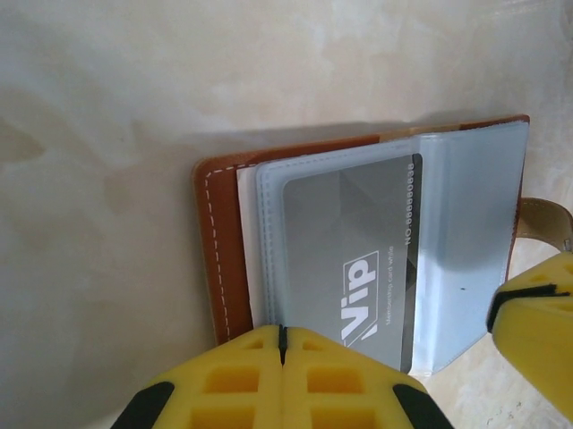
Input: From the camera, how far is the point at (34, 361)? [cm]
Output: 7.1
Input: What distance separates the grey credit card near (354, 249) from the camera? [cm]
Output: 10.2
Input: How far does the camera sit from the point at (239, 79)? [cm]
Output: 8.2
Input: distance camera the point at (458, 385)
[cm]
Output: 18.8
